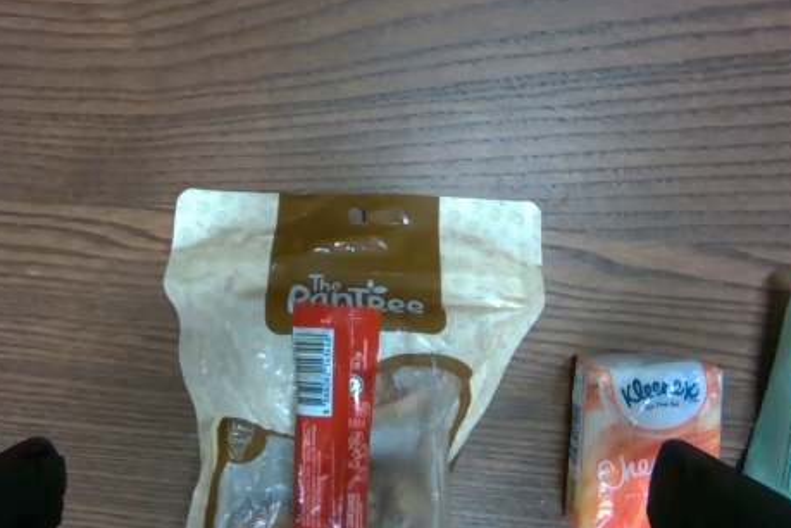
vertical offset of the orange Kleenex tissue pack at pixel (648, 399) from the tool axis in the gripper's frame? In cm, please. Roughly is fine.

7 down

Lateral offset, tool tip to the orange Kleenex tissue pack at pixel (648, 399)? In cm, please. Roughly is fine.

12 to the right

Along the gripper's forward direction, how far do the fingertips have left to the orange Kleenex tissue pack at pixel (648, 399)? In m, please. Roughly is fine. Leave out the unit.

0.10

